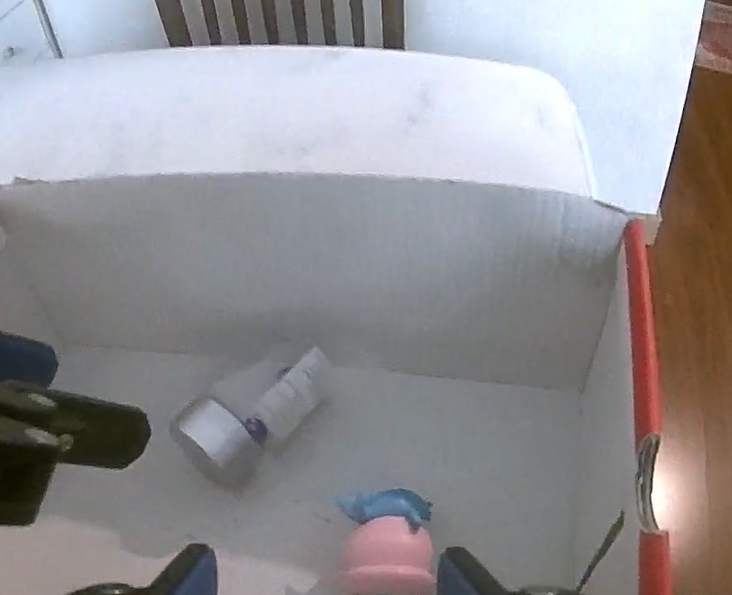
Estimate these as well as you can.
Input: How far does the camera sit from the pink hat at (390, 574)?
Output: That's 22.6 centimeters.
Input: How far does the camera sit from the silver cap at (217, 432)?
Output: That's 26.4 centimeters.
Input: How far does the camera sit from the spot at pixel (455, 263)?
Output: That's 26.9 centimeters.
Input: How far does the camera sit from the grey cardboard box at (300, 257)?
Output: That's 28.2 centimeters.
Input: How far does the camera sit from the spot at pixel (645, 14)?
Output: That's 107.4 centimeters.
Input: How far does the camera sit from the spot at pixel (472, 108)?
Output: That's 48.1 centimeters.
